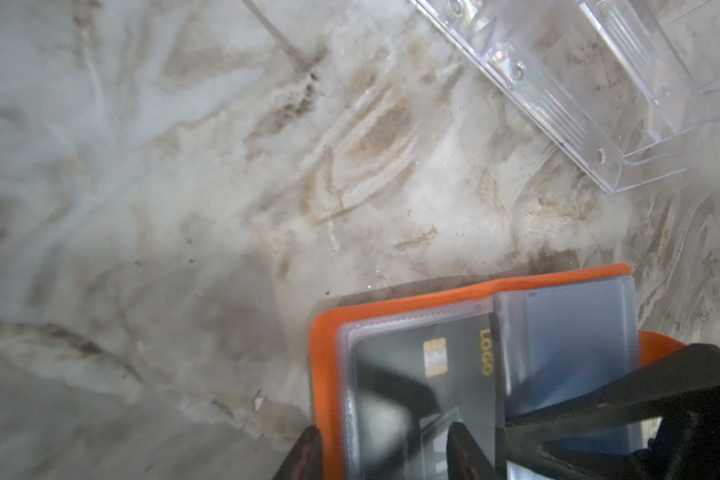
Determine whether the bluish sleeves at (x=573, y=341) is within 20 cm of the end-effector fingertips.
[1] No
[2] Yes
[2] Yes
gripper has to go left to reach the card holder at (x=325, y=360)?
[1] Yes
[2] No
[1] Yes
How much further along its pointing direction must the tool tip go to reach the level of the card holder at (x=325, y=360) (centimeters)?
1.3 cm
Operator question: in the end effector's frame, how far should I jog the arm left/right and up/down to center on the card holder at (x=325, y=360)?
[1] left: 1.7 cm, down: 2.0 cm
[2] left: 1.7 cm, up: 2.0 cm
[2] left: 1.7 cm, up: 2.0 cm
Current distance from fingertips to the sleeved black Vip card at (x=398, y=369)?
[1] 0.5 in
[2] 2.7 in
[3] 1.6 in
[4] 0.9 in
[4] 0.9 in
